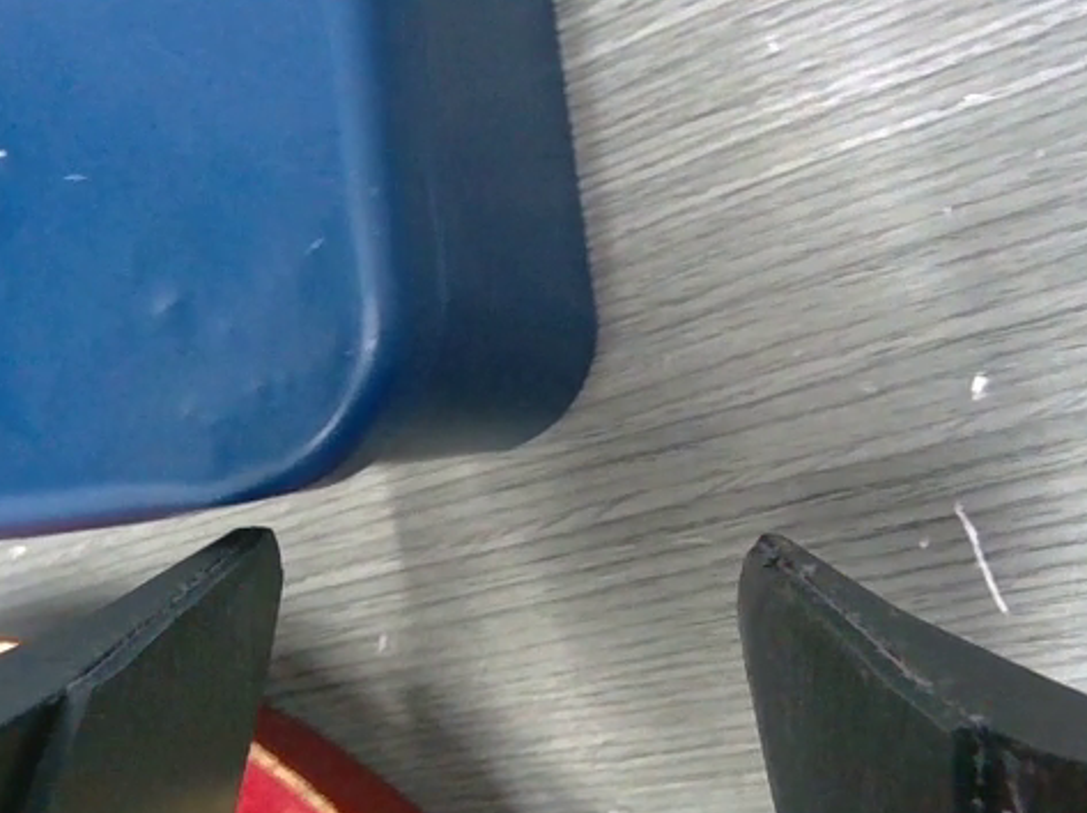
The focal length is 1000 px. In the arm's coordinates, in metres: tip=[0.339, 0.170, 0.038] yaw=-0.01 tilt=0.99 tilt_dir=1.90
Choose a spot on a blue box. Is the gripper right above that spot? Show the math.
Blue box: pixel (70, 196)
Spot straight below the gripper: (570, 545)
Gap right in the image ≈ -0.044 m
Gap up in the image ≈ 0.051 m
Image right, in the arm's axes = (cos(yaw), sin(yaw)) = (cos(-0.01), sin(-0.01)) = (1.000, -0.010)
Image up, in the arm's axes = (-sin(yaw), cos(yaw)) = (0.010, 1.000)
Move = gap right × image right + gap up × image up = -0.044 × (1.000, -0.010) + 0.051 × (0.010, 1.000) = (-0.043, 0.051) m
Goal = tip + move = (0.339, 0.170) + (-0.043, 0.051) = (0.296, 0.221) m
Distance to move = √((-0.043)² + 0.051²) = 0.067 m
Lined up (within 0.02 m)? 0.067 ≥ 0.02, so no
